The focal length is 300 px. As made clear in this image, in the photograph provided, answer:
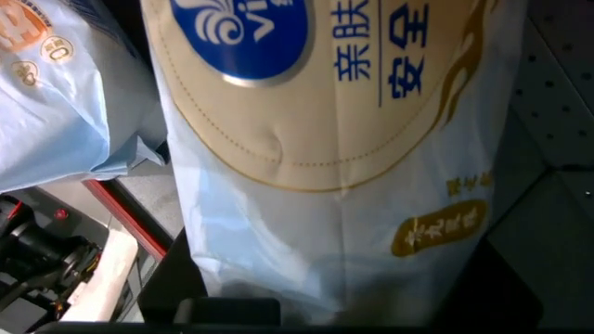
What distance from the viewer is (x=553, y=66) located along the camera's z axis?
0.764 feet

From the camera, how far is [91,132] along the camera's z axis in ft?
0.40

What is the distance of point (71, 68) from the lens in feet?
0.38

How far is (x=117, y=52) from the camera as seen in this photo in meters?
0.13

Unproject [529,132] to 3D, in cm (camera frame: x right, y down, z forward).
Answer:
(21.1, -3.2, 27.8)

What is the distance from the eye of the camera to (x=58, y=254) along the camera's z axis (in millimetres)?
868

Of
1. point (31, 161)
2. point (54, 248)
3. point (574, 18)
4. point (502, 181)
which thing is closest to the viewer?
point (31, 161)

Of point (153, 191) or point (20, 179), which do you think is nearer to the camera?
point (20, 179)

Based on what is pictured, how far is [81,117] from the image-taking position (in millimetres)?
119

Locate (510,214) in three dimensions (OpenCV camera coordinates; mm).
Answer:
(199, 43, 286)

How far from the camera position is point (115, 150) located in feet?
0.43

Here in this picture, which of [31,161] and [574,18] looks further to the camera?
[574,18]

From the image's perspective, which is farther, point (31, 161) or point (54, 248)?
point (54, 248)

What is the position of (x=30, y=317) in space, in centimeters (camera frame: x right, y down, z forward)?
(-71.6, 40.4, 83.9)

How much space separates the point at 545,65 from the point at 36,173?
1.052 feet

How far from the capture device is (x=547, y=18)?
0.22m

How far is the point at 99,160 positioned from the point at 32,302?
104.7 centimetres

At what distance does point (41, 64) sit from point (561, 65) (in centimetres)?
31.5

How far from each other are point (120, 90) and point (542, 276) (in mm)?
375

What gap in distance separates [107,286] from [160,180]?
0.86 metres

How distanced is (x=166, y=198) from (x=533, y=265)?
1.089 feet

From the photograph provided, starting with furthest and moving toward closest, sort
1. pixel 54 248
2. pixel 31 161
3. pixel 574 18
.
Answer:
pixel 54 248, pixel 574 18, pixel 31 161

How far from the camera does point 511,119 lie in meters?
0.28
